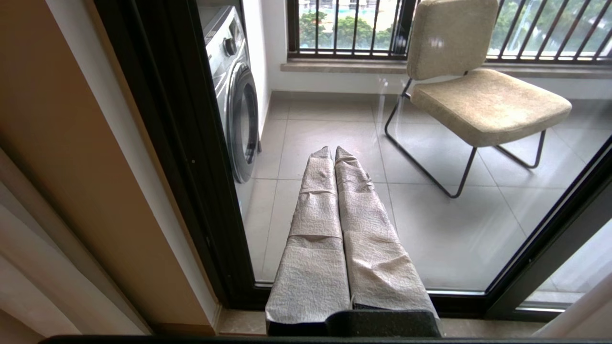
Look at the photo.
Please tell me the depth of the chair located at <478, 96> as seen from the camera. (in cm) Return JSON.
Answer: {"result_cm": 141}
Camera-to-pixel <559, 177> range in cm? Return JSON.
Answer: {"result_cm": 154}
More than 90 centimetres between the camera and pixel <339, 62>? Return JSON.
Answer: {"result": true}
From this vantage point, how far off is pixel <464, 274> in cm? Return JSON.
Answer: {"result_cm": 120}
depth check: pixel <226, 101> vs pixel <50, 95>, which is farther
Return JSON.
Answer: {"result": "pixel <226, 101>"}
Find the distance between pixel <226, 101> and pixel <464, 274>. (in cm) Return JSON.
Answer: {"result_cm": 106}
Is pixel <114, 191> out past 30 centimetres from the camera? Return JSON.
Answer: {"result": true}
